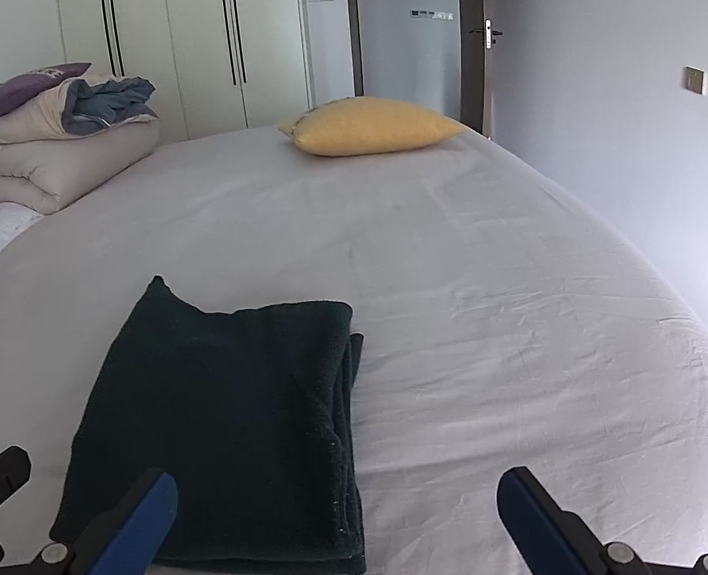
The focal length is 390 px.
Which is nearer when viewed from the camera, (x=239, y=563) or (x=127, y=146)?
(x=239, y=563)

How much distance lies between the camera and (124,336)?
0.333 metres

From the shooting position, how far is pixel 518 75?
2160 millimetres

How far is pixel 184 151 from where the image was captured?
133.1 cm

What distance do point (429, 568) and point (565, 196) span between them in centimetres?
71.8

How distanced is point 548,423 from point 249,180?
80.8 cm

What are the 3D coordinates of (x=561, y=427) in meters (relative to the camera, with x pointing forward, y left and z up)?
(0.274, -0.173, -0.108)

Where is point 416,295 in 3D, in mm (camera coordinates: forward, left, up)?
(445, -72, -8)

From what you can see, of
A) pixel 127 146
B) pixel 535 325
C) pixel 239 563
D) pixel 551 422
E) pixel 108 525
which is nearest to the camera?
pixel 108 525

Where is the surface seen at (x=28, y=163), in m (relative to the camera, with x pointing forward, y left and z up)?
(0.937, 1.082, 0.486)

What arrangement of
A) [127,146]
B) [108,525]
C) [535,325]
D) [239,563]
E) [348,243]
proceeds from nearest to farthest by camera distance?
[108,525] → [239,563] → [535,325] → [348,243] → [127,146]

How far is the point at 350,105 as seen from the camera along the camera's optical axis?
0.928 meters

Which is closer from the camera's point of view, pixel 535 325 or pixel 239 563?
pixel 239 563

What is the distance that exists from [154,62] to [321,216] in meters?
2.050

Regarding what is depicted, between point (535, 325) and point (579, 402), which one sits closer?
point (579, 402)

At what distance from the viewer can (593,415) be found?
0.918ft

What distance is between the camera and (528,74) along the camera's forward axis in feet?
6.732

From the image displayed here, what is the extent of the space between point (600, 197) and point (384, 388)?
1.930 metres

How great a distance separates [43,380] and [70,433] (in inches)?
5.26

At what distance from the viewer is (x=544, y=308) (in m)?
0.407

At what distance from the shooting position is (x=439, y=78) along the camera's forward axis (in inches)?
115.52

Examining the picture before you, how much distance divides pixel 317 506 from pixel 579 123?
2259mm

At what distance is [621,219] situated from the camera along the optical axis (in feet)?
5.107
